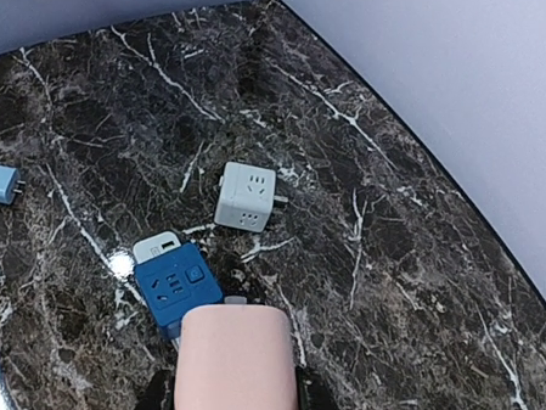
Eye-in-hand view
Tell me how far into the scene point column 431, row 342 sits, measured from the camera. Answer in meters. 0.460 meters
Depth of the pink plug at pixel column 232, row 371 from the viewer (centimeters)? 8.0 centimeters
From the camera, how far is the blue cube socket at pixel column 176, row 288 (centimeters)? 33.2 centimeters
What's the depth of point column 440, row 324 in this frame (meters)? 0.476 meters
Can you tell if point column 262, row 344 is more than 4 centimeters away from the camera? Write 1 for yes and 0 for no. 1
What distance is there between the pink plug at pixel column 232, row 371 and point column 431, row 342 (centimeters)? 44.9 centimeters
